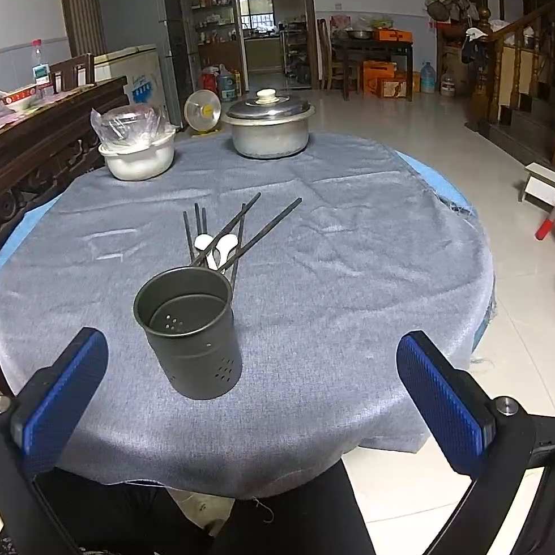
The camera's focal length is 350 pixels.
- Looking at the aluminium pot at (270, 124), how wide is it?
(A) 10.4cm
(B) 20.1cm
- B
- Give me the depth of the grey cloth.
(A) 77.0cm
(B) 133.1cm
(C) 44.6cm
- C
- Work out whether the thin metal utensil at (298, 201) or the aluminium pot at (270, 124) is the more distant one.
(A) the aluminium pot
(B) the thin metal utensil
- A
